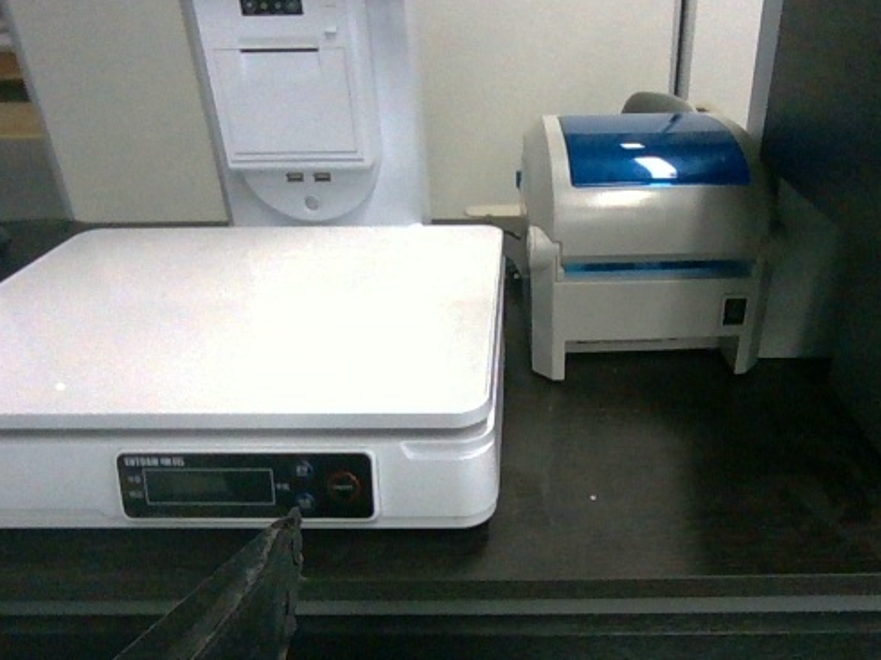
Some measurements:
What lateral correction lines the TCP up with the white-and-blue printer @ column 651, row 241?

73 millimeters to the right

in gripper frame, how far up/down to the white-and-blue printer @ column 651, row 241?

103 millimeters down

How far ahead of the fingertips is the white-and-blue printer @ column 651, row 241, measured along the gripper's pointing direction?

about 404 millimeters

